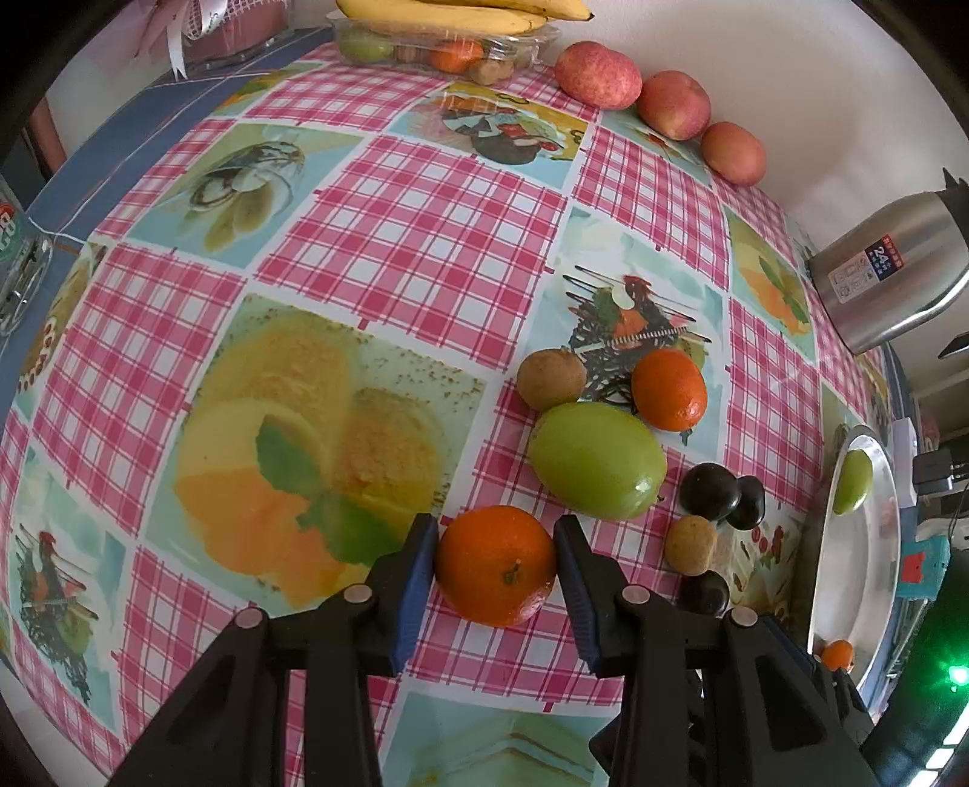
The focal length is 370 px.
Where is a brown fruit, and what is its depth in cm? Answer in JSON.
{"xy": [551, 378], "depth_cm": 13.0}
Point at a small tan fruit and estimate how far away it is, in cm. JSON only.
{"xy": [691, 543], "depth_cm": 13.2}
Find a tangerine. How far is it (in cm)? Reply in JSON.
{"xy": [495, 565], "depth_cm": 10.0}
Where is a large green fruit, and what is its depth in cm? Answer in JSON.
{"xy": [597, 461], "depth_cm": 11.4}
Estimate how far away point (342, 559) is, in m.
0.118
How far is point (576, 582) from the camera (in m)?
0.088
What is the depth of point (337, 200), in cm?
15.1
